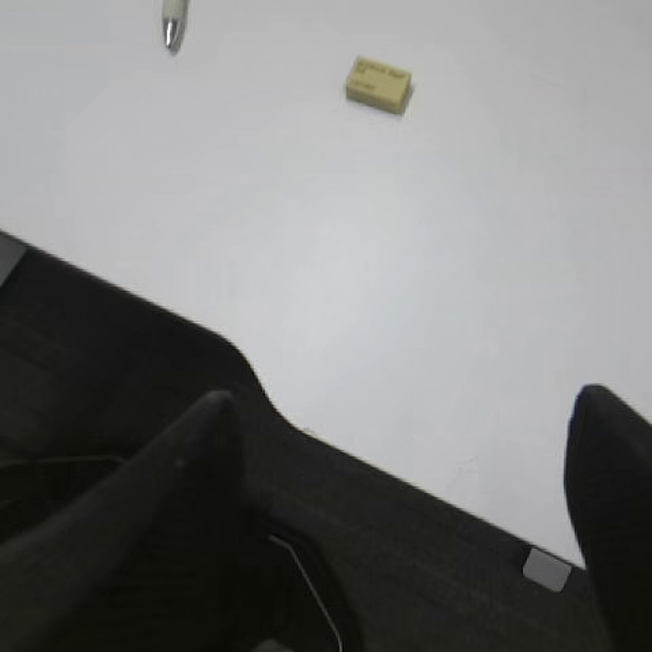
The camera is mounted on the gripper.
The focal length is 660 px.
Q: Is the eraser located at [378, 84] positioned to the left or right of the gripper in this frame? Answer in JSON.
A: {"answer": "left"}
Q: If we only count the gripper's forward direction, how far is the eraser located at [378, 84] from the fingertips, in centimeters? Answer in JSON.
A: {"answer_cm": 27.5}
